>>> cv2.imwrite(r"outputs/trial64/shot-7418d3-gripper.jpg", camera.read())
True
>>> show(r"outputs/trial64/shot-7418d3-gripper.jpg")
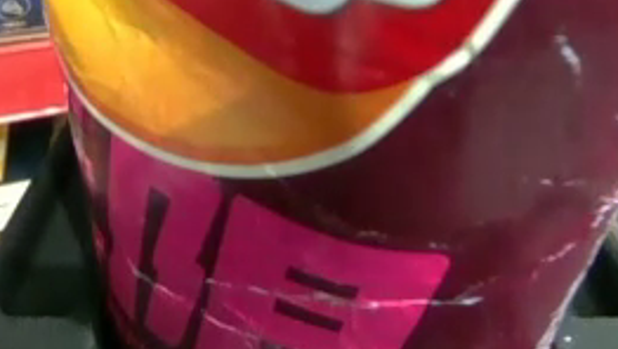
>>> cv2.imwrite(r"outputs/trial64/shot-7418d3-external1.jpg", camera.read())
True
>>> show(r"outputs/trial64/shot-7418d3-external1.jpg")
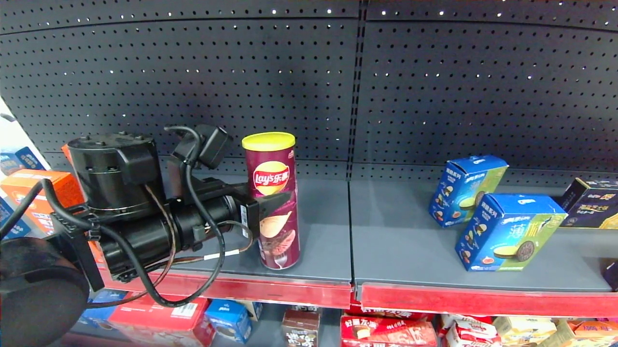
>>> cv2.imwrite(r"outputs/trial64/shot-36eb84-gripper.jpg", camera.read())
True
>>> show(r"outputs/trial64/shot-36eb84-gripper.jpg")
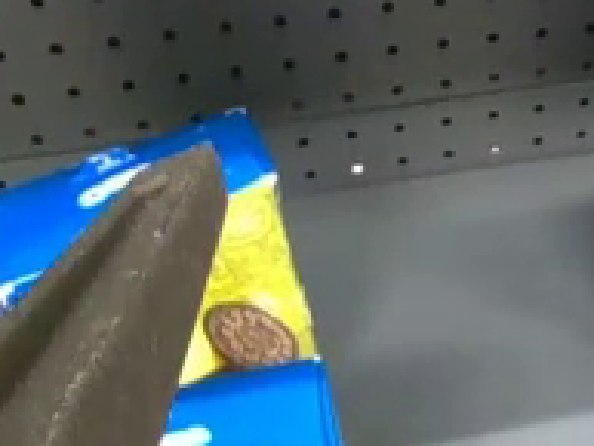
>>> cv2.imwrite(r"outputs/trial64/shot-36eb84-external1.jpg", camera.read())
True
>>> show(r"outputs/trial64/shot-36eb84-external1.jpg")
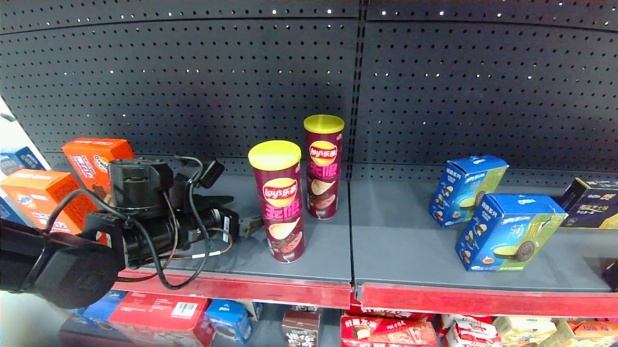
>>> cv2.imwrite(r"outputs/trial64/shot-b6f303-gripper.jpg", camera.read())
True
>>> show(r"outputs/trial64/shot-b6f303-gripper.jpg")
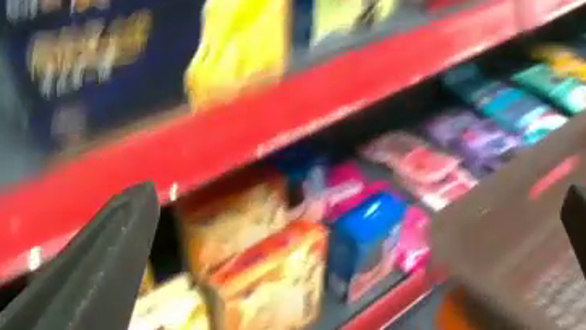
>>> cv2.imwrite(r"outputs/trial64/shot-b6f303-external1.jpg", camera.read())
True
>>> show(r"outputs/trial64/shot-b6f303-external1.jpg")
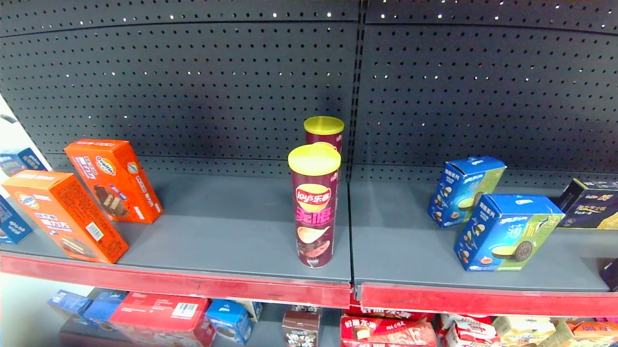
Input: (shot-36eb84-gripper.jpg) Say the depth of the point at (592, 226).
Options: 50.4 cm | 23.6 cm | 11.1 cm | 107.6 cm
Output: 50.4 cm
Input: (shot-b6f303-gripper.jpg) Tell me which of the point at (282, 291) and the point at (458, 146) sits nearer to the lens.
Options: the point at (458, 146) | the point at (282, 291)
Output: the point at (282, 291)
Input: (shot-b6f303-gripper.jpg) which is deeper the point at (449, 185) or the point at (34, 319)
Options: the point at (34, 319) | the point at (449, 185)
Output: the point at (449, 185)
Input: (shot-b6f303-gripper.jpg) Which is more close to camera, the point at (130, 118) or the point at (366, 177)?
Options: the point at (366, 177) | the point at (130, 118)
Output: the point at (130, 118)
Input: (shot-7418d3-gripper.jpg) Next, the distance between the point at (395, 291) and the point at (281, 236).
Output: 1.2 cm
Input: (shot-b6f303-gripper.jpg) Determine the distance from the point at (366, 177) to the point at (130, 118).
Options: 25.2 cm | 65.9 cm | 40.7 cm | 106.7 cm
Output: 65.9 cm
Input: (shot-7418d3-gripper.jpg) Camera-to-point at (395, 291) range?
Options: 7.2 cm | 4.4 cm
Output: 7.2 cm
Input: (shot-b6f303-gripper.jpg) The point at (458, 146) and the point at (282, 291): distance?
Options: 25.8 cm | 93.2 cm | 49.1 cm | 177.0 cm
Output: 49.1 cm
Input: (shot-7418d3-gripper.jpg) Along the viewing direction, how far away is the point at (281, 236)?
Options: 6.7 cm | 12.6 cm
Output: 6.7 cm
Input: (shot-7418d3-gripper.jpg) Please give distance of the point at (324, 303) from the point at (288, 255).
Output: 0.7 cm
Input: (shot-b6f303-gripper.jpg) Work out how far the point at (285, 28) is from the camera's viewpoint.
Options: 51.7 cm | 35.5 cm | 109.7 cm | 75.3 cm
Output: 35.5 cm
